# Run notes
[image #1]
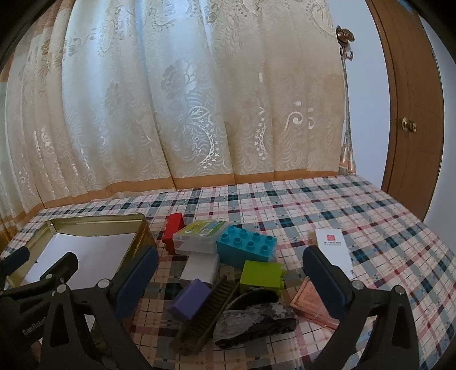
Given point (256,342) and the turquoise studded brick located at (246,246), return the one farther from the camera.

turquoise studded brick located at (246,246)

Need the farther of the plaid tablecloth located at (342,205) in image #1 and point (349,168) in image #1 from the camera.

point (349,168) in image #1

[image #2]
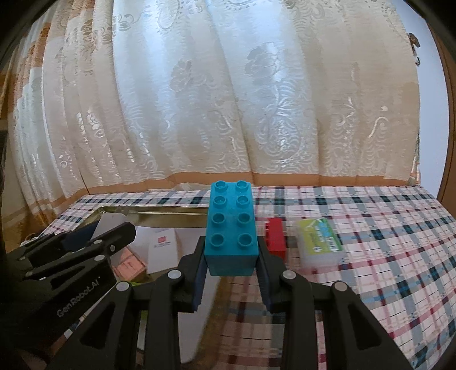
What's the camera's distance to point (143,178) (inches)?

16.9

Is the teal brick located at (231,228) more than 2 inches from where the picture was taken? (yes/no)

yes

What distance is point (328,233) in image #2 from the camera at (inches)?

7.7

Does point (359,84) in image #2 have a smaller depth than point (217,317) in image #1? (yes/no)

no

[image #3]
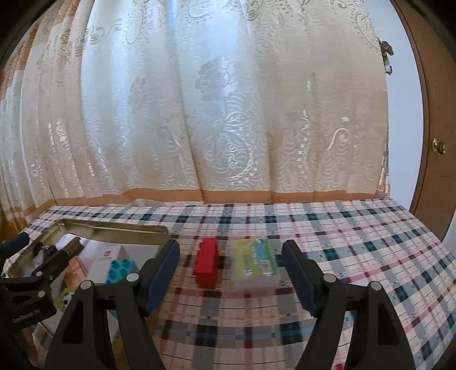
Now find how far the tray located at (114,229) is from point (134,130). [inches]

8.9

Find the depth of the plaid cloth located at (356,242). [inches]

9.1

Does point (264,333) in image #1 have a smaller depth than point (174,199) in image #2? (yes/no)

yes

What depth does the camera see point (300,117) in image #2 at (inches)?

11.3

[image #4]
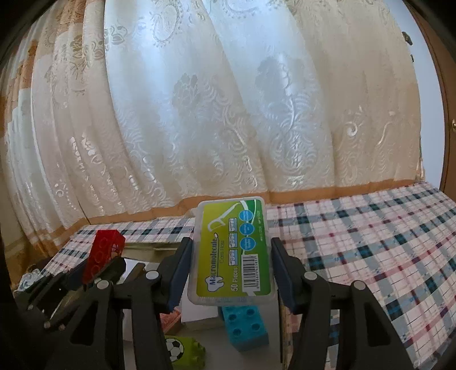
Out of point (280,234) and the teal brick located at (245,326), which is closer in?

teal brick located at (245,326)

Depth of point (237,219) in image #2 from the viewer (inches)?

4.3

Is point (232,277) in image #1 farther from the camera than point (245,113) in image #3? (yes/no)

no

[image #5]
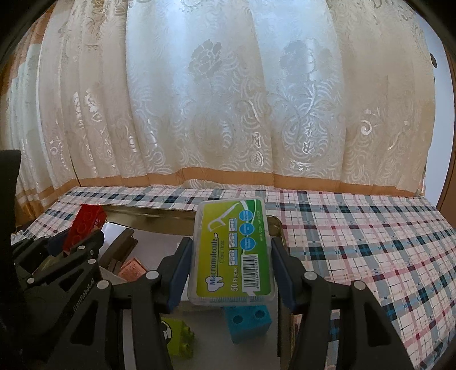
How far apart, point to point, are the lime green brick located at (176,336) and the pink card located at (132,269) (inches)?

3.9

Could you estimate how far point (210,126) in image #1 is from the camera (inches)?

13.7

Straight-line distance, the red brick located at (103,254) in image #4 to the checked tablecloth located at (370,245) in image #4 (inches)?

13.7

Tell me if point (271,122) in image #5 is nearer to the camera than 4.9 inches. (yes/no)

no

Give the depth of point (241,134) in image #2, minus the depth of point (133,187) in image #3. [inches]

-2.5

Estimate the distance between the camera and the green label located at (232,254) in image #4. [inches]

4.0

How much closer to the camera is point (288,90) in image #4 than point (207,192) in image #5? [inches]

3.9

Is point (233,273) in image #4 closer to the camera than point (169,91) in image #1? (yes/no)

yes

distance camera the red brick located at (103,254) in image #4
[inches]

5.1

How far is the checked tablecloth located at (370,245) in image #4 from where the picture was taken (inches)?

7.8

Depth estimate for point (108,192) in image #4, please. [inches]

15.7

